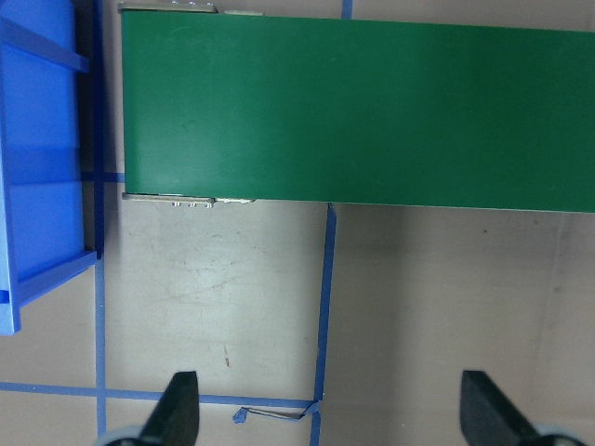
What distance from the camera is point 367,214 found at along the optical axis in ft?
1.466

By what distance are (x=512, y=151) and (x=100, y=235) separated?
1.326ft

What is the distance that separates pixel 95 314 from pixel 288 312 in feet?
0.679

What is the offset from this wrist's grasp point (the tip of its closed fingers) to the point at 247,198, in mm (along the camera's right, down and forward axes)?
(-58, -80, 214)

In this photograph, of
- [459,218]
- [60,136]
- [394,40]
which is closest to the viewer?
[394,40]

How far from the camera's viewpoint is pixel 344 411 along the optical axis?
0.481 metres

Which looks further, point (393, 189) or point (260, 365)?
point (260, 365)

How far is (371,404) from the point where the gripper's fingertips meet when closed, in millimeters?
356

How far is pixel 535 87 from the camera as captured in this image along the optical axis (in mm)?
363

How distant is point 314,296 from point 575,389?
12.28 inches

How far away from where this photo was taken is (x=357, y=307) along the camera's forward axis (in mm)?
462

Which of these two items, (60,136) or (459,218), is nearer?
(60,136)

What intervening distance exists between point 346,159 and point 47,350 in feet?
1.250

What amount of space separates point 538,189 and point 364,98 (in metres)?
0.171

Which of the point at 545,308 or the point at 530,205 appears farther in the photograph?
the point at 545,308

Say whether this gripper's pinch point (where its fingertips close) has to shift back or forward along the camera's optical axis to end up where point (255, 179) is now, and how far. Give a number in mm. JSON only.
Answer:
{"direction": "forward", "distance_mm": 211}

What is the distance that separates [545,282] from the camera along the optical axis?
18.09 inches

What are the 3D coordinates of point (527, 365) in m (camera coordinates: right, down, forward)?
(0.251, 0.155, 0.474)

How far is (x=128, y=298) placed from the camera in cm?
45.9

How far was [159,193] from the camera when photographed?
37.2 cm

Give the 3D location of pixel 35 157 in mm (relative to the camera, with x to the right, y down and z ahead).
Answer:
(-216, -55, 352)

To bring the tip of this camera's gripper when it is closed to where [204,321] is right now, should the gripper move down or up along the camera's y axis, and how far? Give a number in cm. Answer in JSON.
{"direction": "down", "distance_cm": 4.7}

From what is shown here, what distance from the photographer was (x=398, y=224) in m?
0.449

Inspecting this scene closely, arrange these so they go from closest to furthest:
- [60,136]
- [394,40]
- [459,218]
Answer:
[394,40]
[60,136]
[459,218]

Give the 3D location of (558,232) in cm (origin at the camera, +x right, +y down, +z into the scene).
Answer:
(27.1, 0.8, 45.1)

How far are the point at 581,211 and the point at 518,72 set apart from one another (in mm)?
134

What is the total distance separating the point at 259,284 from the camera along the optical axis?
1.502 feet
